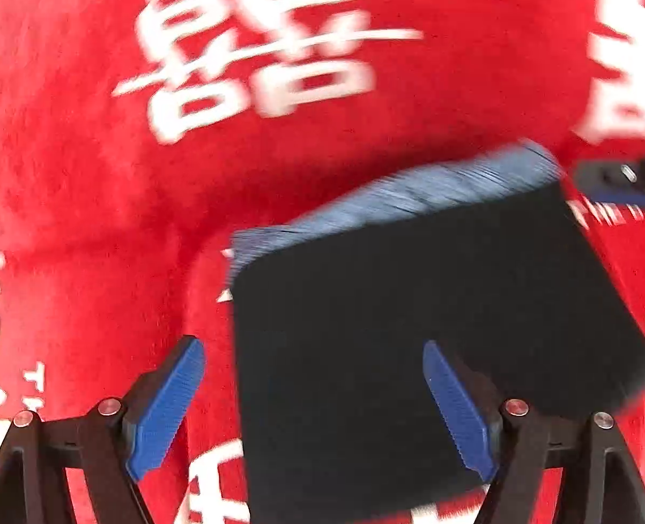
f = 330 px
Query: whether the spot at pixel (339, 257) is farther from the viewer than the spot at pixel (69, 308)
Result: No.
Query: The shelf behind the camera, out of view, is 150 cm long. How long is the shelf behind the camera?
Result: The shelf behind the camera is 150 cm long.
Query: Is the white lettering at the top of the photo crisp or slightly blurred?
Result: Slightly blurred
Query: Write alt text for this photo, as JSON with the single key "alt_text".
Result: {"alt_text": "A dark folded cloth lying on a red fabric with white lettering, seen between two gripper fingers."}
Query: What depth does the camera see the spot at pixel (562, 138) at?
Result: The depth is 224mm.
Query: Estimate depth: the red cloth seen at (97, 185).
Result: Somewhere near 212mm.
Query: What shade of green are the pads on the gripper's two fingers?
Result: The pads on the gripper's fingers are blue, not green.
